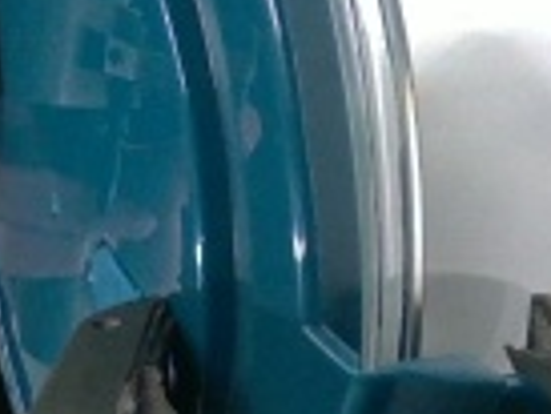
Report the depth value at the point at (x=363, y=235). approximately 8.5 cm
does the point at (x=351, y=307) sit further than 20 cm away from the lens no
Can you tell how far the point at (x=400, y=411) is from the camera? approximately 7.2 cm
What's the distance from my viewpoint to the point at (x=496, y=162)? approximately 17.7 cm
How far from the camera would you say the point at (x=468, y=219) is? approximately 18.0 cm
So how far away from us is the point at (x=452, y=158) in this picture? approximately 18.8 cm
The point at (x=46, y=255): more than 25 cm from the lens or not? no
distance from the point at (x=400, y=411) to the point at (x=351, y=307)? approximately 1.4 cm
